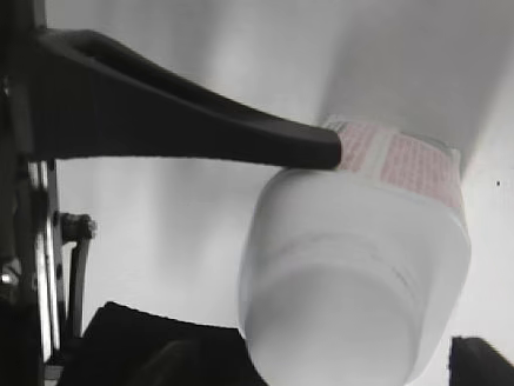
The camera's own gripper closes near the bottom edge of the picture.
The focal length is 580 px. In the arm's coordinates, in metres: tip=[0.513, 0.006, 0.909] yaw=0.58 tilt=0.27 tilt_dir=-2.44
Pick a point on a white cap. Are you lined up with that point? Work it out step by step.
White cap: at (332, 334)
Where the gripper would land: (329, 372)
Offset right in the picture ≈ 0.000 m
Offset up in the picture ≈ 0.009 m
Picture right, in the arm's axes = (cos(yaw), sin(yaw)) = (cos(0.58), sin(0.58)) = (0.836, 0.548)
Picture up, in the arm's axes = (-sin(yaw), cos(yaw)) = (-0.548, 0.836)
Move = offset right * picture right + offset up * picture up = 0.000 * (0.836, 0.548) + 0.009 * (-0.548, 0.836) = (-0.005, 0.008) m
Goal = tip + move = (0.513, 0.006) + (-0.005, 0.008) = (0.508, 0.014) m
Length of the move = sqrt((-0.005)^2 + 0.008^2) = 0.009 m
Lined up (within 0.02 m)? 0.009 < 0.02, so yes
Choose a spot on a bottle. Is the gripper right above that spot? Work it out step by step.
Bottle: at (355, 259)
Where the gripper would land: (329, 372)
Offset right in the picture ≈ 0.003 m
Offset up in the picture ≈ 0.023 m
Picture right, in the arm's axes = (cos(yaw), sin(yaw)) = (cos(0.58), sin(0.58)) = (0.836, 0.548)
Picture up, in the arm's axes = (-sin(yaw), cos(yaw)) = (-0.548, 0.836)
Move = offset right * picture right + offset up * picture up = 0.003 * (0.836, 0.548) + 0.023 * (-0.548, 0.836) = (-0.010, 0.021) m
Goal = tip + move = (0.513, 0.006) + (-0.010, 0.021) = (0.503, 0.027) m
Length of the move = sqrt((-0.010)^2 + 0.021^2) = 0.023 m
Lined up (within 0.02 m)? 0.023 >= 0.02, so no
